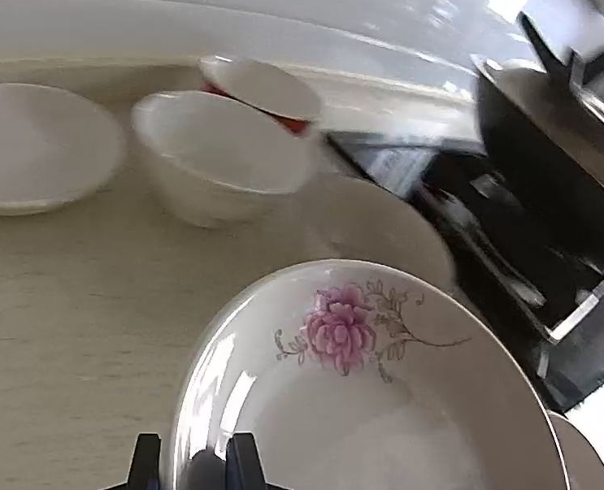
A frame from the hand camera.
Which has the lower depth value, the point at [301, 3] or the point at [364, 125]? point at [301, 3]
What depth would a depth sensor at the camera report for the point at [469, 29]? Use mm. 671
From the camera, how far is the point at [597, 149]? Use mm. 387
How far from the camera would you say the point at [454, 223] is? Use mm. 482
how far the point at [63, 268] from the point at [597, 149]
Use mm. 434
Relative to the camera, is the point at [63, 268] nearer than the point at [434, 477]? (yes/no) no
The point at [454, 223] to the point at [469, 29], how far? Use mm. 369
